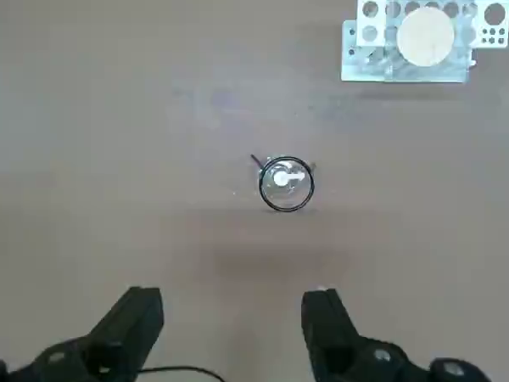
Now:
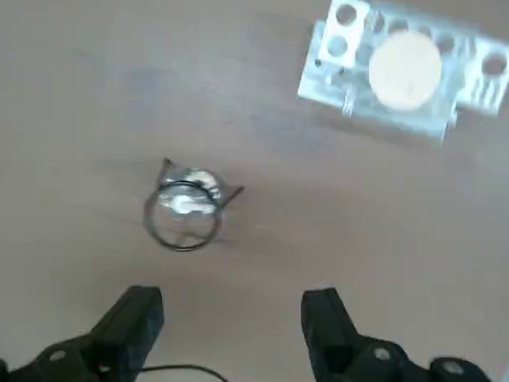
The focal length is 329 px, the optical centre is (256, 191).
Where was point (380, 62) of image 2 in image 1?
[405, 36]
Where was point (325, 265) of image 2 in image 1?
[396, 212]
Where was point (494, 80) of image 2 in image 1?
[497, 25]
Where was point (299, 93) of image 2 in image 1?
[342, 78]
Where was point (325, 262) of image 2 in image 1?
[395, 210]
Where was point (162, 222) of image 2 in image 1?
[257, 206]
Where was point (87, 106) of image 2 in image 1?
[185, 129]
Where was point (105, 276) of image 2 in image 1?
[221, 260]
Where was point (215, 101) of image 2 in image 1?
[279, 101]
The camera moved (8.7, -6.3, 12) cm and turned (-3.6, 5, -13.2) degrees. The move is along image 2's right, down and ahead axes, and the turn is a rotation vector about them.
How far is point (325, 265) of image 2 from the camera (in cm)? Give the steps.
Same point in image 1: (396, 212)
Lens distortion: small
Without the rotation = (396, 212) rotated by (3.6, -5, 13.2) degrees = (357, 218)
Parallax in y = 218 - 265 = -47 px
Pixels from centre = 218 - 191 = 27 px
Depth = (focal length · move down - pixels from centre · move ahead) / parallax = (329 · (-6.3) - 27 · 12) / (-47) = (-2072.7 - 324) / (-47) = -2396.7 / (-47) = 51.0 cm
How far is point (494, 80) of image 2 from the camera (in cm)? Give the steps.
Same point in image 1: (497, 25)
Lens distortion: small
Without the rotation = (497, 25) rotated by (3.6, -5, 13.2) degrees = (493, 65)
Parallax in y = 65 - 80 = -15 px
Pixels from centre = 65 - 191 = -126 px
Depth = (focal length · move down - pixels from centre · move ahead) / parallax = (329 · (-6.3) - (-126) · 12) / (-15) = (-2072.7 - (-1512)) / (-15) = -560.7 / (-15) = 37.4 cm
